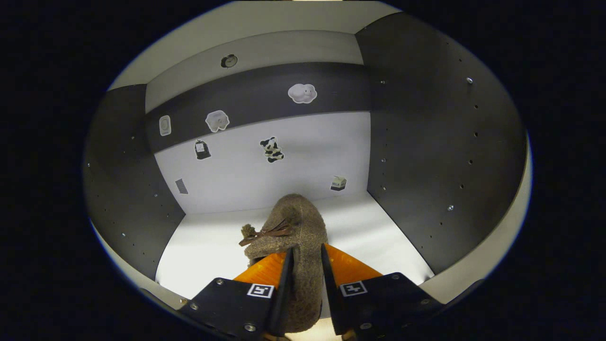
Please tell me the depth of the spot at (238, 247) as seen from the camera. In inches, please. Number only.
9.3
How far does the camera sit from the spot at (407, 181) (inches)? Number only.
7.7
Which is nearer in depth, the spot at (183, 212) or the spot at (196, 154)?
spot at (196, 154)
